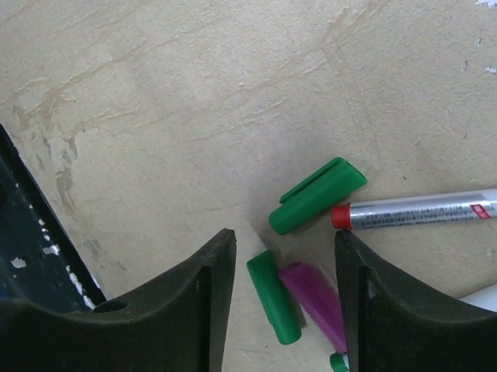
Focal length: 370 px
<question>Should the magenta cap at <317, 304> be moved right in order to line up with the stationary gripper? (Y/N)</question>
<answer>N</answer>
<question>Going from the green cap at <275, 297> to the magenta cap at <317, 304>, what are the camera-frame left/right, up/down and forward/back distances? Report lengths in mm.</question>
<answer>right by 18; down by 1; back by 7</answer>
